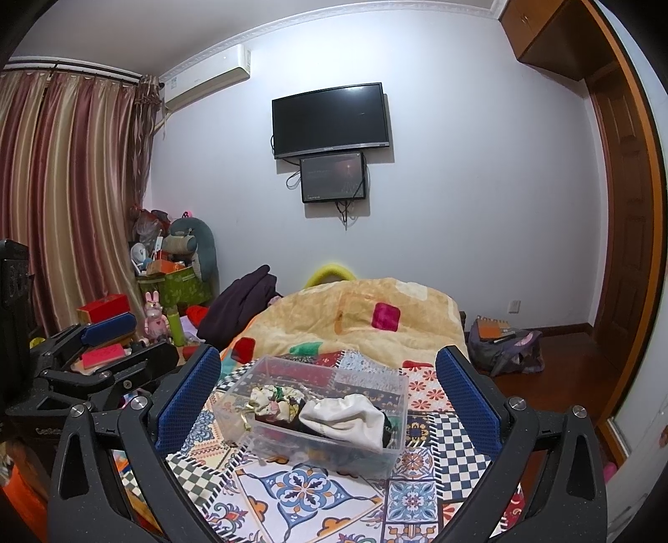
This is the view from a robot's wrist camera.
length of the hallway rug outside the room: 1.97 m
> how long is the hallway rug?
the hallway rug is 1.97 m long.
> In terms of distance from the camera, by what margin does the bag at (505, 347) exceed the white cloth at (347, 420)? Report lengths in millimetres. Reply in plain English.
834 millimeters more distance.
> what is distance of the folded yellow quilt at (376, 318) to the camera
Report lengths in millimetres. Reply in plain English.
It's about 785 millimeters away.
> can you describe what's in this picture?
two black gripper jaws with blue pads reach toward a clear plastic bin of cloth items on a patterned surface, with a yellow blanket behind it and screens on the wall.
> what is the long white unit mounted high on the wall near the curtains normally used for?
it's an air conditioner, used for cooling a room.
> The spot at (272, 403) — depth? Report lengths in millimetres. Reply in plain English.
308 millimeters from the camera.
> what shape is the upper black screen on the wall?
a wide rectangle
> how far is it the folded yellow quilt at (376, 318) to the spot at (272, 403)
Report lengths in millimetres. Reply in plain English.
Estimated: 530 millimeters.
